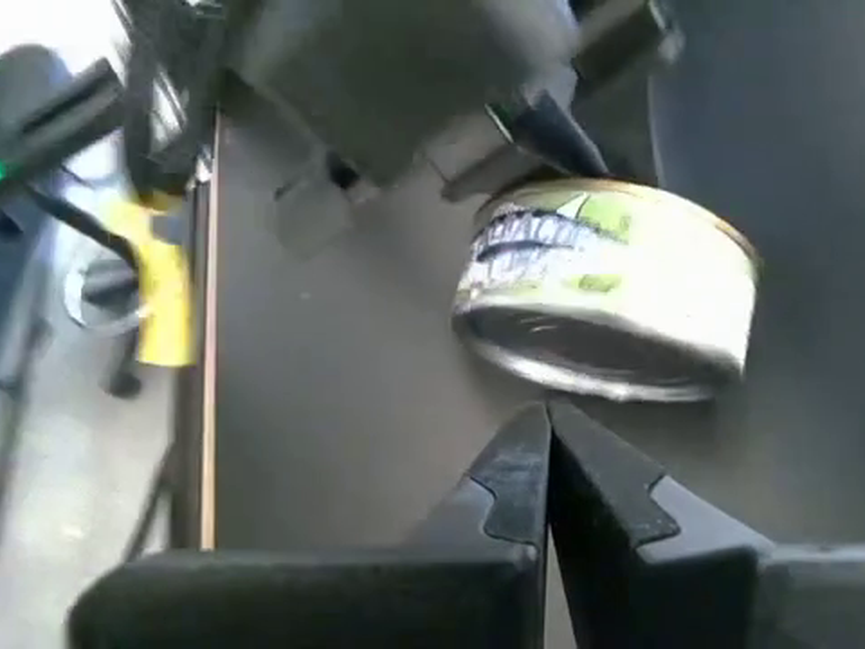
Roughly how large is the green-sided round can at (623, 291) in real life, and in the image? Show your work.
Physical span ≈ 8.2 cm
Edges: (467, 264), (750, 314)
Apparent span = √((750 - 467)² + (314 - 264)²) = 287 px
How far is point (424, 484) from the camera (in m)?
0.225
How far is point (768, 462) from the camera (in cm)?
18.4
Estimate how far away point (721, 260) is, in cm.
15.9
